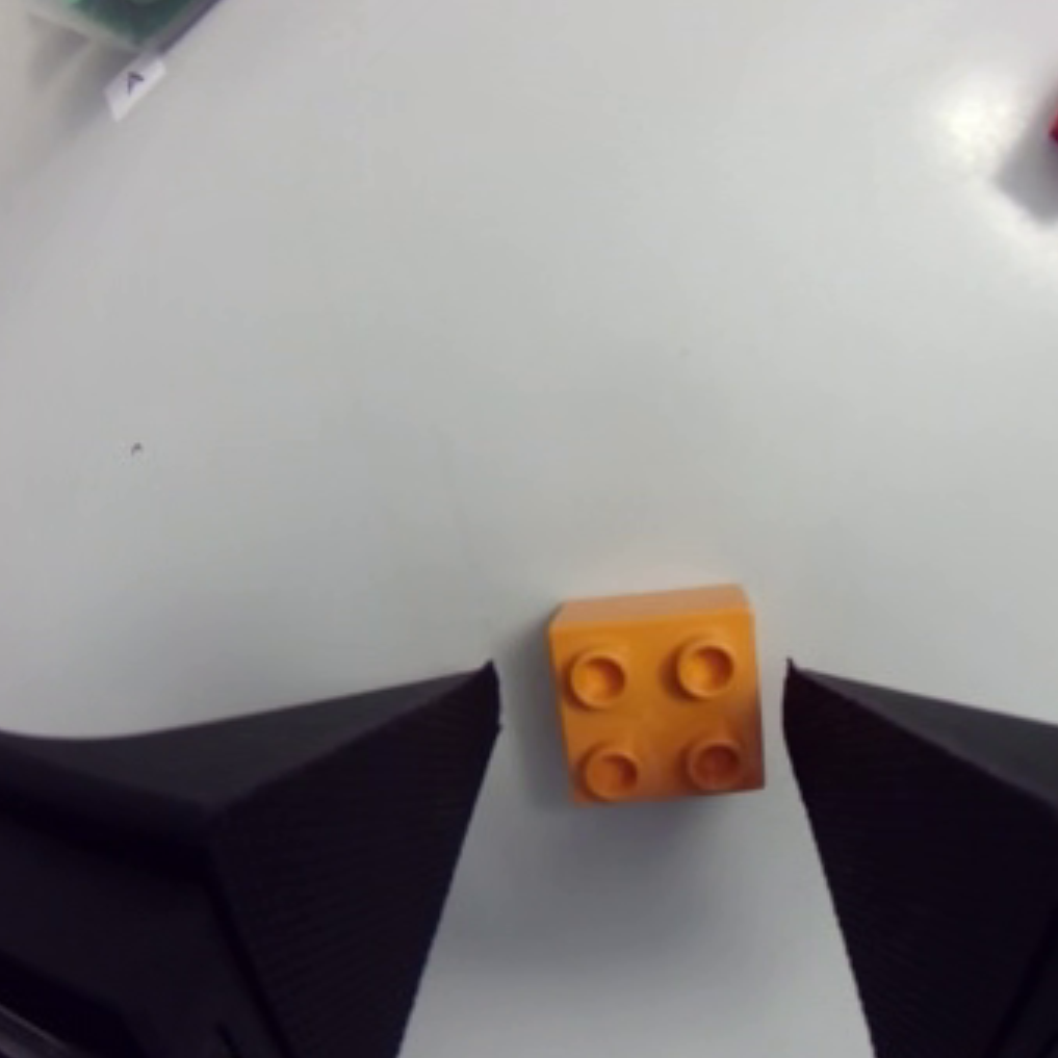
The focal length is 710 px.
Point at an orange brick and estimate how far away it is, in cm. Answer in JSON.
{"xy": [660, 694], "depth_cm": 10.0}
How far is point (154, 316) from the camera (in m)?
0.12
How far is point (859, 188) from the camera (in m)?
0.12
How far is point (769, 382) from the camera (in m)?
0.12
